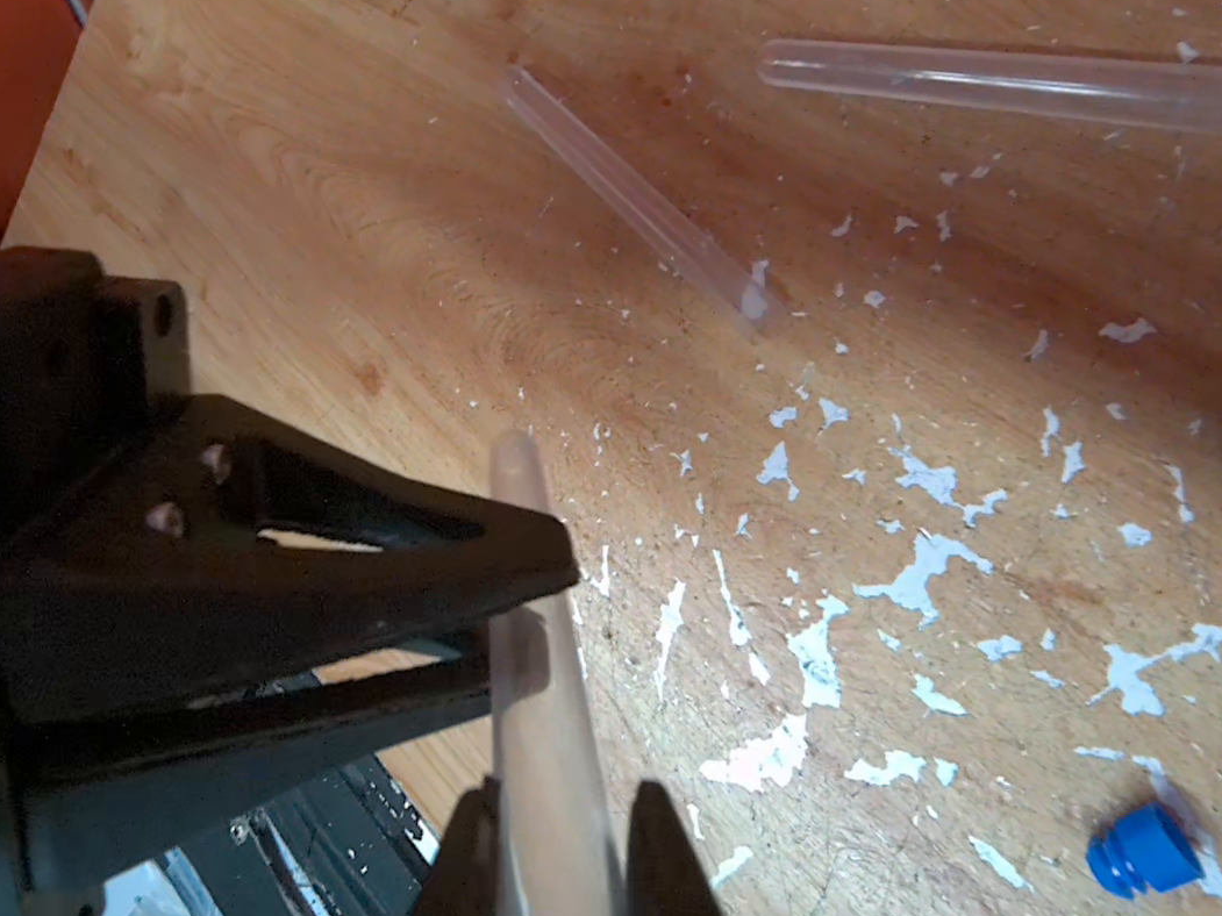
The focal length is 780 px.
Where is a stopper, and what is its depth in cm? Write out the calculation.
Pixel: (1140, 853)
Edges: (1096, 879), (1187, 833)
Span in pixels = √((1187 - 1096)² + (879 - 833)²) = 102 px
Physical span ≈ 2.3 cm
Distance from the camera = focal length · physical span / span in pixels = 780 · 2.3 / 102 = 17.6 cm
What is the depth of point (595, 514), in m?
0.285
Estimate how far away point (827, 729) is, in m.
0.237
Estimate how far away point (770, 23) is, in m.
0.269
